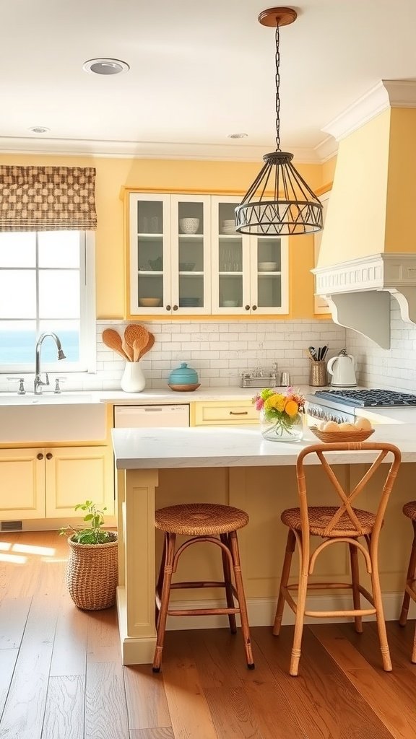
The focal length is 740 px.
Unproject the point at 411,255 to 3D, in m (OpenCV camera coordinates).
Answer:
(1.14, -0.64, 4.16)

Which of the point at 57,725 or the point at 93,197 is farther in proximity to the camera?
the point at 93,197

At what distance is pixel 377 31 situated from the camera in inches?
137

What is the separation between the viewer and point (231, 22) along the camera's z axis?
133 inches

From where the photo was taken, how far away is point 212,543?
11.0 ft

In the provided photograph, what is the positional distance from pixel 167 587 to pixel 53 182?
3.57 metres

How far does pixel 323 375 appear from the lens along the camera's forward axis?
588 cm

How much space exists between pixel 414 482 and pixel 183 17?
239 centimetres

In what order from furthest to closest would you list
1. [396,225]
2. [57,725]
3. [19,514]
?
[19,514]
[396,225]
[57,725]

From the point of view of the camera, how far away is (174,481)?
3412 millimetres

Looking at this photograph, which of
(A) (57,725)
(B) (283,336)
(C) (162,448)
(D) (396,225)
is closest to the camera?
(A) (57,725)

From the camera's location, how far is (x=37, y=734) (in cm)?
248

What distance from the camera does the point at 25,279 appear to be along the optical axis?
5691 millimetres

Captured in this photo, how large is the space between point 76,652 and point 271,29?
9.65ft

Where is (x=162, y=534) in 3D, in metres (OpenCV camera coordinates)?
(-0.21, 0.76, 3.41)

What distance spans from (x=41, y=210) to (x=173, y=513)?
321 cm

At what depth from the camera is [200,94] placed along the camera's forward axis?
4379 mm

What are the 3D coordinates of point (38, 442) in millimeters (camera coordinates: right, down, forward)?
(-1153, 494, 5039)

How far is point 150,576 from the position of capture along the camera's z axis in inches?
120

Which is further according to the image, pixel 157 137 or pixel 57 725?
pixel 157 137

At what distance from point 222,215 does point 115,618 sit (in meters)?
3.15

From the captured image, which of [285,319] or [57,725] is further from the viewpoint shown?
[285,319]

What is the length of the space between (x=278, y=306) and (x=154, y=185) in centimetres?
132
